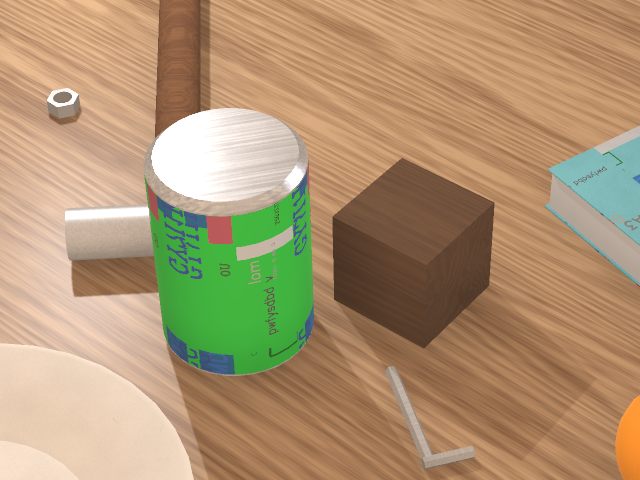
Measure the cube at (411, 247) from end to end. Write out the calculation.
Physical span ≈ 7.8 cm
Endpoints: (372, 320), (448, 181)
Span in pixels = sqrt((448 - 372)^2 + (320 - 181)^2) = 158 px
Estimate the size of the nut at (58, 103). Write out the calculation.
Physical span ≈ 1.7 cm
Endpoints: (48, 106), (78, 100)
Span in pixels = sqrt((78 - 48)^2 + (106 - 100)^2) = 31 px
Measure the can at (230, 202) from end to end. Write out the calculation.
Physical span ≈ 12.6 cm
Endpoints: (219, 109), (251, 374)
Span in pixels = sqrt((251 - 219)^2 + (374 - 109)^2) = 267 px
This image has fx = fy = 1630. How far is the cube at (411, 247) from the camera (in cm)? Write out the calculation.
Distance from the camera = focal length * physical span / span in pixels = 1630 * 7.8 / 158 = 80.5 cm
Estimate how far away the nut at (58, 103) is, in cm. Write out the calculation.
Distance from the camera = focal length * physical span / span in pixels = 1630 * 1.7 / 31 = 89.4 cm
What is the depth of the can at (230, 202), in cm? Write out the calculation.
Distance from the camera = focal length * physical span / span in pixels = 1630 * 12.6 / 267 = 76.9 cm
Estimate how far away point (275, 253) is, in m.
0.73
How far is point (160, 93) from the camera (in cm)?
91.0
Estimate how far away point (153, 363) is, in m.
0.79
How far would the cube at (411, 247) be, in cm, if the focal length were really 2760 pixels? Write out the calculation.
Distance from the camera = focal length * physical span / span in pixels = 2760 * 7.8 / 158 = 136.3 cm
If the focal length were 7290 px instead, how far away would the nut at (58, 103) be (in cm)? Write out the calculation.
Distance from the camera = focal length * physical span / span in pixels = 7290 * 1.7 / 31 = 399.8 cm
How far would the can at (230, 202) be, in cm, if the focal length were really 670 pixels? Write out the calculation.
Distance from the camera = focal length * physical span / span in pixels = 670 * 12.6 / 267 = 31.6 cm
